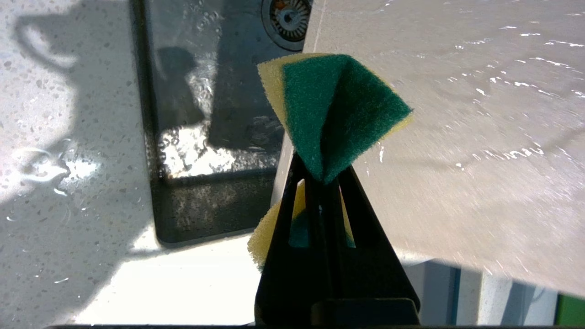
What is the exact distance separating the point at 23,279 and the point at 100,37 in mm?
194

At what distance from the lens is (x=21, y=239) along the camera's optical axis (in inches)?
8.64

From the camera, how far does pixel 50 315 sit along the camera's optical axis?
231 millimetres

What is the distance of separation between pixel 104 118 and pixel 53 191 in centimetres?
6.7

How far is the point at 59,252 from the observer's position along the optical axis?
22.9 cm

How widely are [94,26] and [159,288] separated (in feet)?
0.742

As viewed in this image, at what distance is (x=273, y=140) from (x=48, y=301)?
0.372 metres

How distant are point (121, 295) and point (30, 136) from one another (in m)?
0.144

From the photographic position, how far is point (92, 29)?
23.4 cm

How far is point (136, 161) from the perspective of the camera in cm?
24.6

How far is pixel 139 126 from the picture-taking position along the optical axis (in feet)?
0.807

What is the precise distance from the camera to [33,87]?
22.1 centimetres

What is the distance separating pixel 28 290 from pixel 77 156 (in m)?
0.107

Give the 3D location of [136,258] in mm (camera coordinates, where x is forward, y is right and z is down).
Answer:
(255, -135, 77)

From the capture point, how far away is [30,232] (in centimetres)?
22.1

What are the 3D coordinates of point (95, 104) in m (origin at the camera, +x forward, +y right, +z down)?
(0.235, -0.157, -0.051)

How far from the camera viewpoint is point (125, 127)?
0.243 metres

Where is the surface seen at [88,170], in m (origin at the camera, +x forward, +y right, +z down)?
(0.233, -0.162, 0.001)
